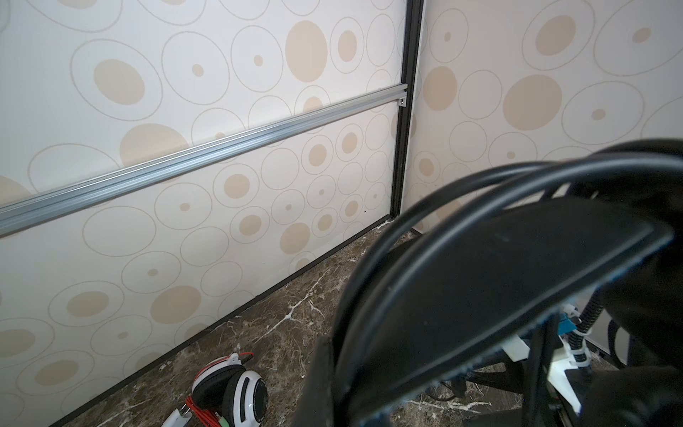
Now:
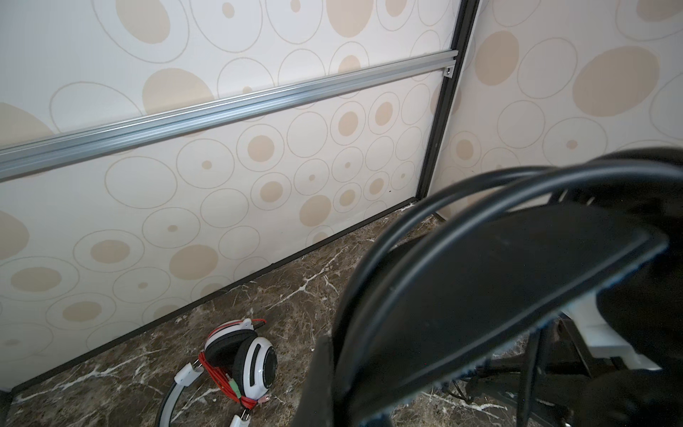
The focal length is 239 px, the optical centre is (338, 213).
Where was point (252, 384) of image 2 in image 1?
[243, 420]
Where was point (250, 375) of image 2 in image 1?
[240, 410]
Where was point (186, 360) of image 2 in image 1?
[173, 408]
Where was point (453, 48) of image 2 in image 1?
[402, 82]
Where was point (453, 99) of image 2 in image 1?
[410, 124]
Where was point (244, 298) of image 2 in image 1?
[230, 334]
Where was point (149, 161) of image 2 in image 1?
[127, 209]
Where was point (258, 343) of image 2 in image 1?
[247, 376]
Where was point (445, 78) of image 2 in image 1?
[400, 107]
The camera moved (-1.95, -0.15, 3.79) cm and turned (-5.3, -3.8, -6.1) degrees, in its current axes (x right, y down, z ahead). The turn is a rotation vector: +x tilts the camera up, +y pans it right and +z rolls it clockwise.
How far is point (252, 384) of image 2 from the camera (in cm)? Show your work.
Match in image 1: (243, 420)
Lens distortion: small, but non-square pixels can throw off triangulation
Depth ≈ 42.1 cm
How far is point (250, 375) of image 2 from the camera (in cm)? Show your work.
Match in image 1: (240, 410)
Lens distortion: small, but non-square pixels can throw off triangulation
Depth ≈ 42.2 cm
